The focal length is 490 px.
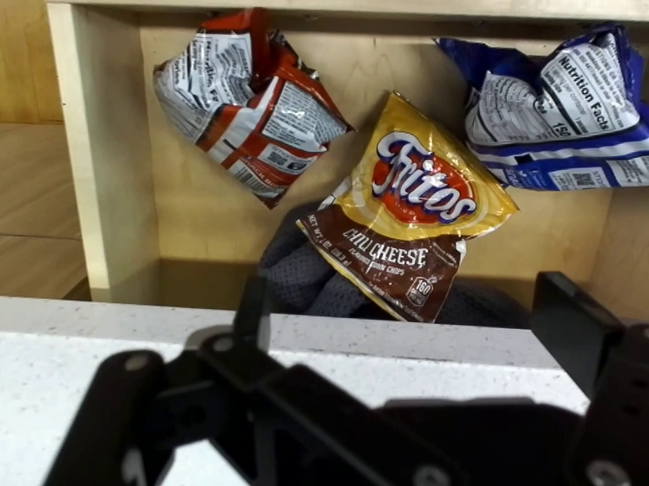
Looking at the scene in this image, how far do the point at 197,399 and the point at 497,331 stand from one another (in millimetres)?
207

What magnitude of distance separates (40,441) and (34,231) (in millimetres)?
246

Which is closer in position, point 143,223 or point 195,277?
point 143,223

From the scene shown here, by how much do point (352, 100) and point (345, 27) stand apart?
0.048 metres

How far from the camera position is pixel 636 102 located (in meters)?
0.264

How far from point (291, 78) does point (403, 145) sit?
0.098 meters

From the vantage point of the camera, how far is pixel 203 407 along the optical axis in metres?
0.107

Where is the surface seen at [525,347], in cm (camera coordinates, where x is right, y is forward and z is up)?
(10.4, 26.0, -5.4)

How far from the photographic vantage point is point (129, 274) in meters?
0.343

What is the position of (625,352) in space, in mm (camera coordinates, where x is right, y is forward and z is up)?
(63, 106, -23)

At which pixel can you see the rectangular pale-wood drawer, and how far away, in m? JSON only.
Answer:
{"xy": [119, 161], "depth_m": 0.316}

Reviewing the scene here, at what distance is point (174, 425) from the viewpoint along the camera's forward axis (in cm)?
10.6

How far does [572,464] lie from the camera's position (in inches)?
2.80

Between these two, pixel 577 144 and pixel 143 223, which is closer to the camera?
pixel 577 144

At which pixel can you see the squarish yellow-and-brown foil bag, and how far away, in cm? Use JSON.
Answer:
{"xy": [410, 211], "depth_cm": 34.1}

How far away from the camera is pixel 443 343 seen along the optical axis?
26.0 cm

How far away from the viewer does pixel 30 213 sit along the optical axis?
0.505 m

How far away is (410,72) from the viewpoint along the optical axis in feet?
1.111

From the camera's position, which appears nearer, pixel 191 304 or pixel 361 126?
pixel 361 126
